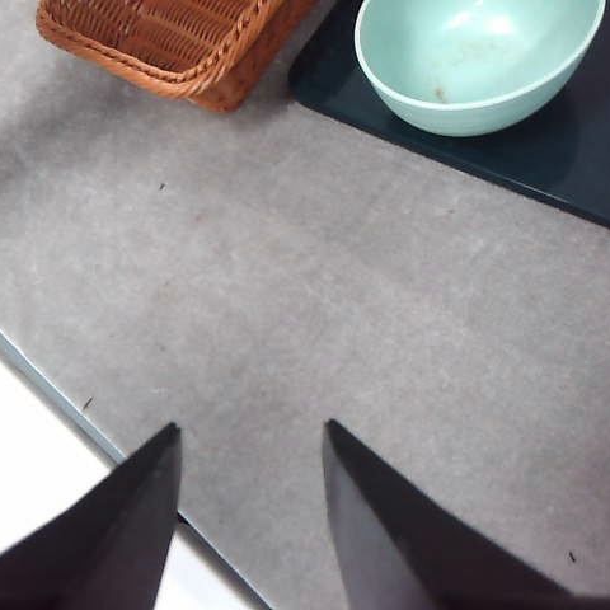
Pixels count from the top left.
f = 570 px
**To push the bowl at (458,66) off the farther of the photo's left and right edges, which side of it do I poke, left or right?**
Right

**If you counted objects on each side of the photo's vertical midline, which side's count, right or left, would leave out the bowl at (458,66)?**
Left

